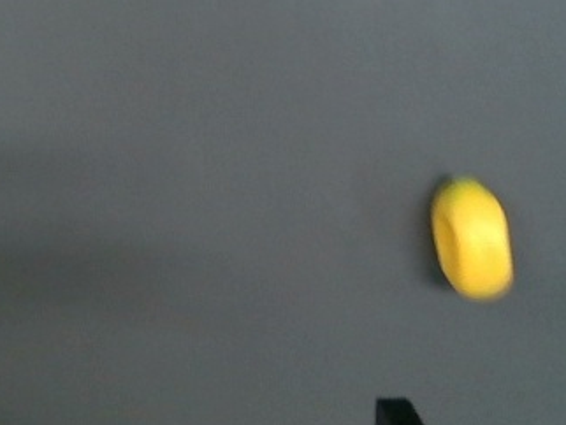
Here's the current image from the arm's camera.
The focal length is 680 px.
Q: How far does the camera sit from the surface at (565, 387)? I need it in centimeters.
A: About 58.3 centimeters.
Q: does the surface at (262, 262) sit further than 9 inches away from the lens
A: yes
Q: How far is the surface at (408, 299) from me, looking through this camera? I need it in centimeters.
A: It's roughly 54.1 centimeters from the lens.
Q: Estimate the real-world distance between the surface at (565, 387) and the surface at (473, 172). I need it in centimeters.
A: Just about 20.4 centimeters.
